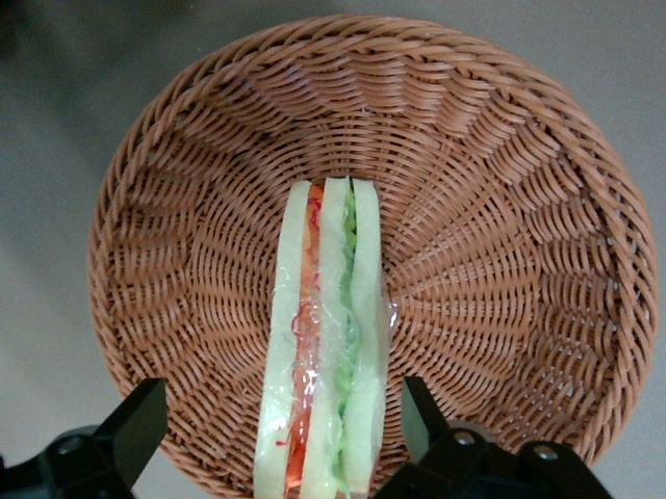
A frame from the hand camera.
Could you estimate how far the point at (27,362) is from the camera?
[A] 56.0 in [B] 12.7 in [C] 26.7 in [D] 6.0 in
B
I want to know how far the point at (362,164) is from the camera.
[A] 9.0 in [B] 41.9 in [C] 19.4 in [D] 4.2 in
A
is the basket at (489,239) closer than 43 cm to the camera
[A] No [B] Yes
B
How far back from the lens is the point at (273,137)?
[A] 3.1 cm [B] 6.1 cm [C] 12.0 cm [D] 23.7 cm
D
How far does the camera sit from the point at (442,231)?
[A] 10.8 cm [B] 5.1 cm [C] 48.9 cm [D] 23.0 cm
D
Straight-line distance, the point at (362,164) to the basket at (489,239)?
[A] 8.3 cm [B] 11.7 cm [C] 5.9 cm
A
